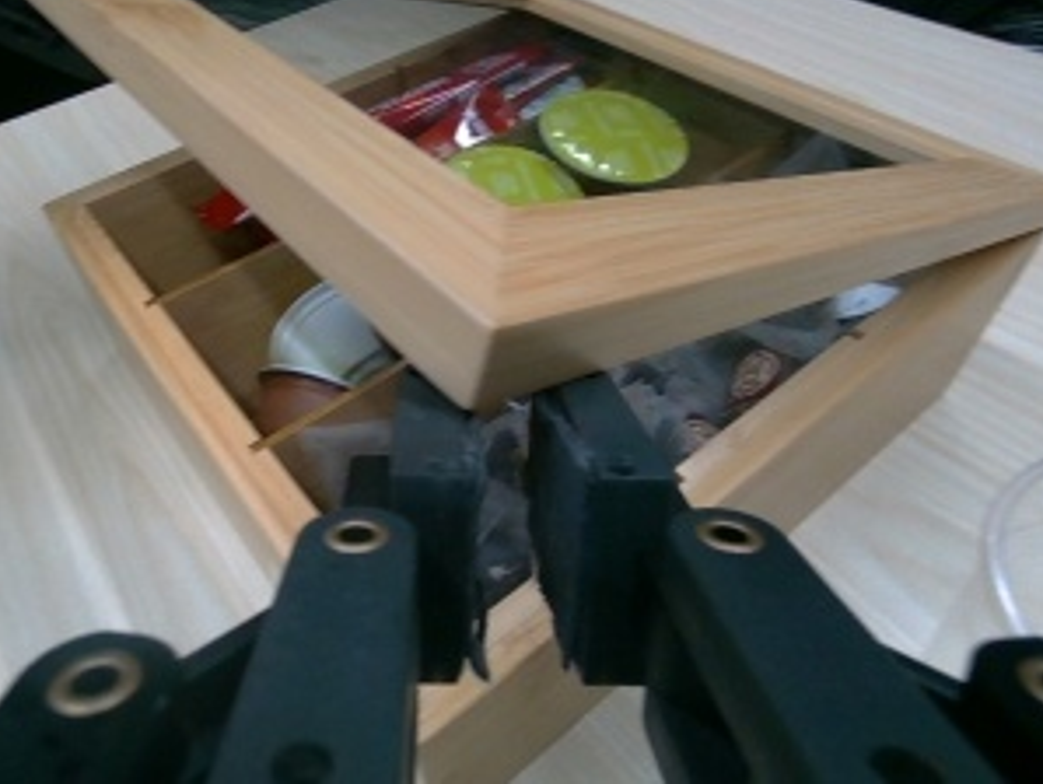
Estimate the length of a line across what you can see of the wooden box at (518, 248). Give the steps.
Physical size ≈ 29.2 cm
Edge pixels: (71, 248), (1030, 248)
Size in the image = 1030 − 71 = 959 px
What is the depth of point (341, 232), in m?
0.096
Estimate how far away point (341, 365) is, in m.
0.239
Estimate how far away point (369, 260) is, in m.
0.093
